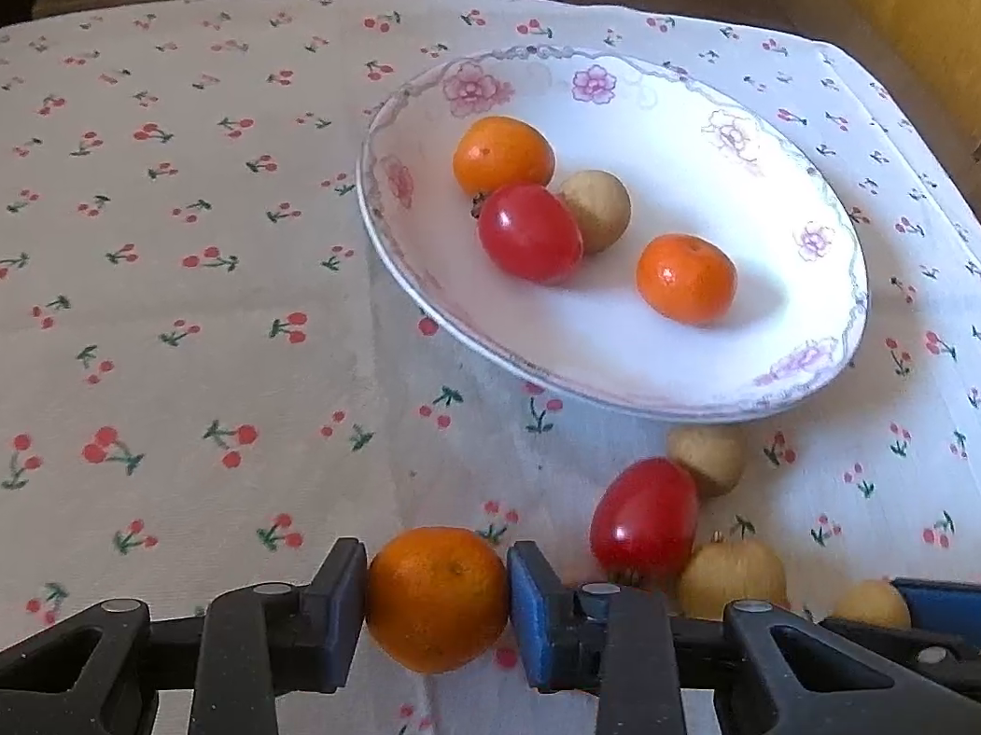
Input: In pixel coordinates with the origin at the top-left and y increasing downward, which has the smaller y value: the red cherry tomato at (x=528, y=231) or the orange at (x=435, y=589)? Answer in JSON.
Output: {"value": "the red cherry tomato"}
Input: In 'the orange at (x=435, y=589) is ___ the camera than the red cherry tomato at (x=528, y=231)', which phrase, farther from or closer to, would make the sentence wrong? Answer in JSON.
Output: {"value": "farther from"}
